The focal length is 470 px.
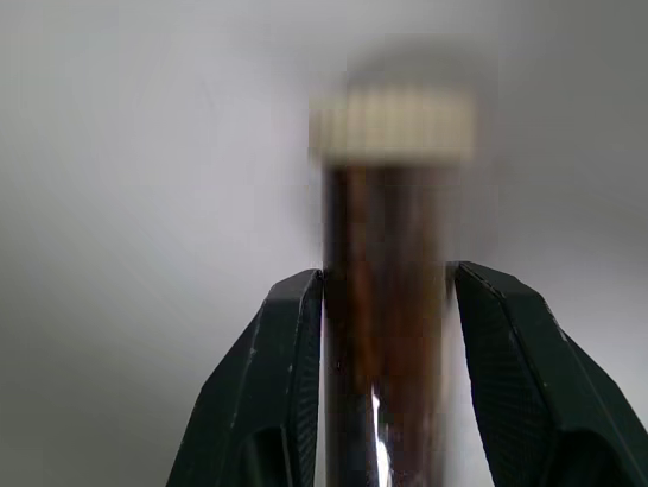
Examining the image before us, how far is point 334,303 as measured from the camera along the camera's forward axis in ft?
0.294

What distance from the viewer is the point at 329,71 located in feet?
0.355

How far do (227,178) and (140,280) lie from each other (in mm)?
36

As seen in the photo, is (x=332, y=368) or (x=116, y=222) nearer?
(x=332, y=368)

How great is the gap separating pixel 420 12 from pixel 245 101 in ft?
0.149

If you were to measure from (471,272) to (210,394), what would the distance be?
5.0 centimetres

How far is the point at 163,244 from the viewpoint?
12.3 centimetres

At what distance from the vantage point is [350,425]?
8.8cm

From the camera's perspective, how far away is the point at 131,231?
0.124 metres

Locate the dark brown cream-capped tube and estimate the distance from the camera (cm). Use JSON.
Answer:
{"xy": [385, 302], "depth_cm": 8.4}

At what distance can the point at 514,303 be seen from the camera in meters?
0.072

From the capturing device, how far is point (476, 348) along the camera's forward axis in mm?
83

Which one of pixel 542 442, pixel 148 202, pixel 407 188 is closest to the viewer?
pixel 542 442

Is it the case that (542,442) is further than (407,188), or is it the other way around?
(407,188)

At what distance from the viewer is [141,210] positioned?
0.123 m

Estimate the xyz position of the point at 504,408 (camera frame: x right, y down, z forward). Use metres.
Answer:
(0.028, 0.025, 0.070)

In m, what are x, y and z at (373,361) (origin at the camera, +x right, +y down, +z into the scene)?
(0.009, 0.022, 0.086)

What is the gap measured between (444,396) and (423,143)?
48 millimetres
